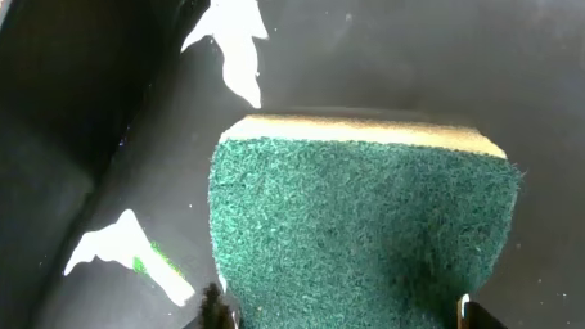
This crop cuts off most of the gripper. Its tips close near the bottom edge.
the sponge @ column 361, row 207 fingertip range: 3.6 cm.
